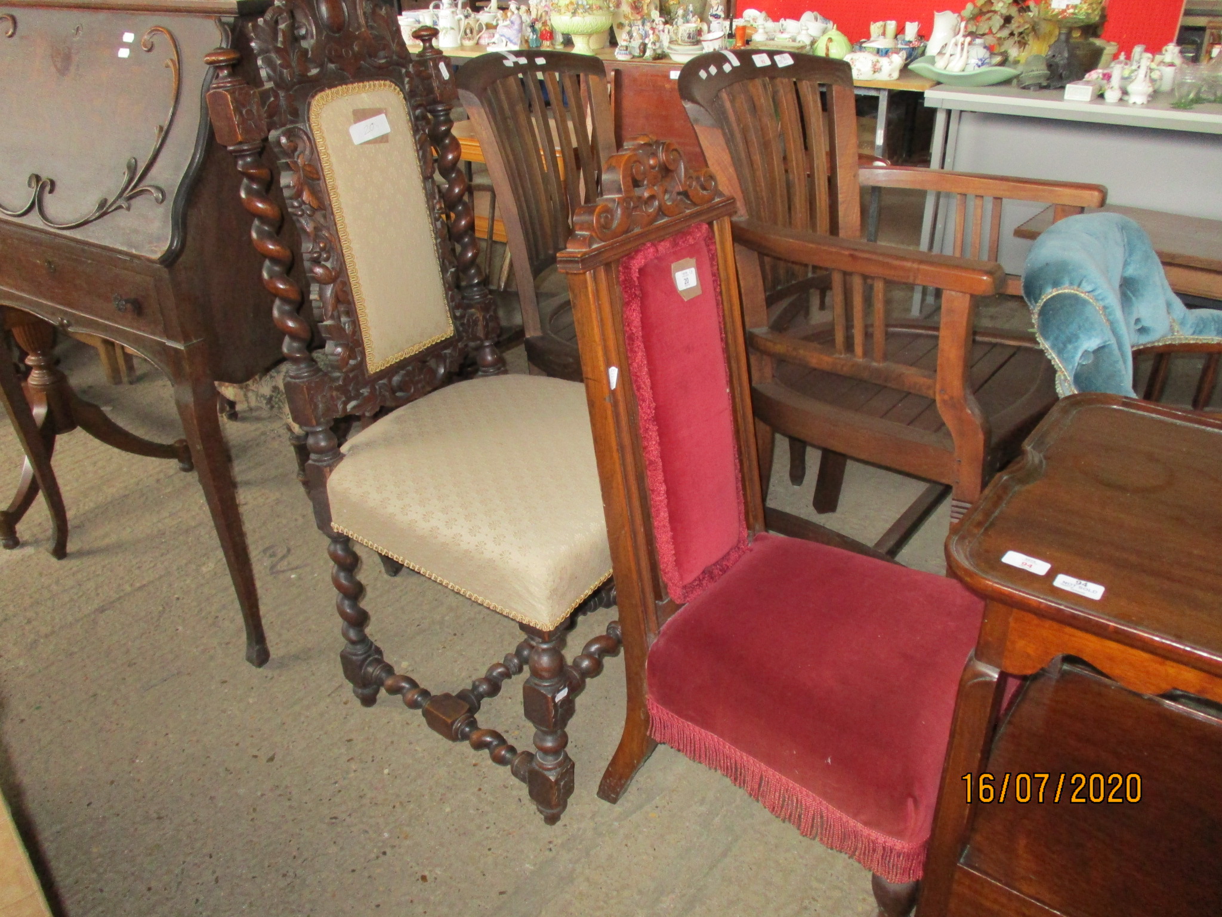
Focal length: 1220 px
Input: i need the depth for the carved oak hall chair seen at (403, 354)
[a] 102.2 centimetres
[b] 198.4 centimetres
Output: [b] 198.4 centimetres
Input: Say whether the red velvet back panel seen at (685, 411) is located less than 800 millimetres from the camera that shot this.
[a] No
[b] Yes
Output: [a] No
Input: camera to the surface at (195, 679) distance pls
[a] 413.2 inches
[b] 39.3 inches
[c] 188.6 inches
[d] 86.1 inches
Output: [d] 86.1 inches
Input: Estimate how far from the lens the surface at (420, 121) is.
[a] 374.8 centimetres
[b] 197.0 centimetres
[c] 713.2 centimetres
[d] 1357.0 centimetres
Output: [b] 197.0 centimetres
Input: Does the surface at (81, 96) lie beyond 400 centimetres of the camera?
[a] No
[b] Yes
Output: [a] No
